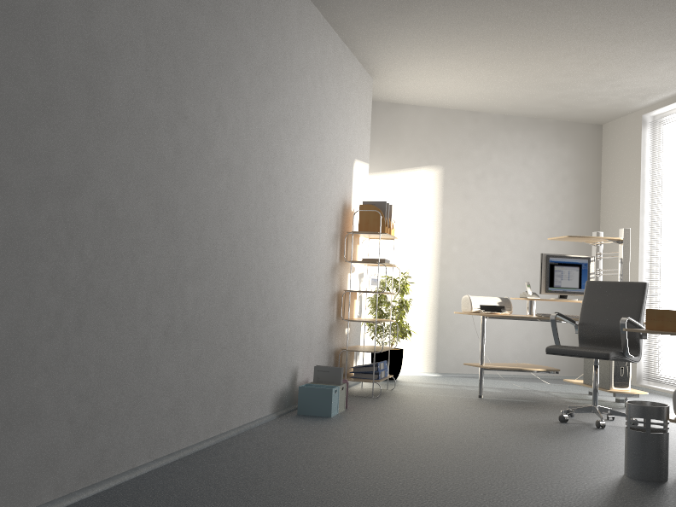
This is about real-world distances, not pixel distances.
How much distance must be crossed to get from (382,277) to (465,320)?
41.8 inches

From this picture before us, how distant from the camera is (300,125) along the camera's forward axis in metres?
5.44

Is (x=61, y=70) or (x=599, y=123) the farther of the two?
(x=599, y=123)

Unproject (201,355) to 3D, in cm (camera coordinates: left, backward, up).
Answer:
(72, -402, -54)

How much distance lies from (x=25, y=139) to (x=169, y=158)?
40.0 inches

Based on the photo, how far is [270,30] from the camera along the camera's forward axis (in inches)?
189

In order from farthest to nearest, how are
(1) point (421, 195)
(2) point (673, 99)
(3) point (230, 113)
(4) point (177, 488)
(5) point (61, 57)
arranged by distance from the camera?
(1) point (421, 195) > (2) point (673, 99) > (3) point (230, 113) > (4) point (177, 488) > (5) point (61, 57)

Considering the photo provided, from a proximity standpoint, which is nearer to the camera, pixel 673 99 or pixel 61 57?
pixel 61 57

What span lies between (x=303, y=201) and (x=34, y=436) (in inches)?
122

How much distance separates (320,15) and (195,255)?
2.70 meters

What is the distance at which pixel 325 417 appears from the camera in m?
5.19

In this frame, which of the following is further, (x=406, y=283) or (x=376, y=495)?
(x=406, y=283)

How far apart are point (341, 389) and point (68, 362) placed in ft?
9.21

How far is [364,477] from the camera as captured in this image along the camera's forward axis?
3.55 meters

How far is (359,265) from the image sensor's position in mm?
7242

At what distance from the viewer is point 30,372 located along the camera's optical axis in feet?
8.91

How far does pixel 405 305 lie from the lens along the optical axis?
7787 millimetres

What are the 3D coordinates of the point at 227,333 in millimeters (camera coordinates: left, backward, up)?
(628, -4337, -454)

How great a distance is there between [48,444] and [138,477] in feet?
2.10

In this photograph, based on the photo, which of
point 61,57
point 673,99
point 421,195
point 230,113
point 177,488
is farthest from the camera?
point 421,195

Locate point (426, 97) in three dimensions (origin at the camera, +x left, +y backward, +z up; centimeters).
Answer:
(-95, -809, 168)

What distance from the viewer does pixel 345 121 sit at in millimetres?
6572

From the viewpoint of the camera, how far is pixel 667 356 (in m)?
7.52
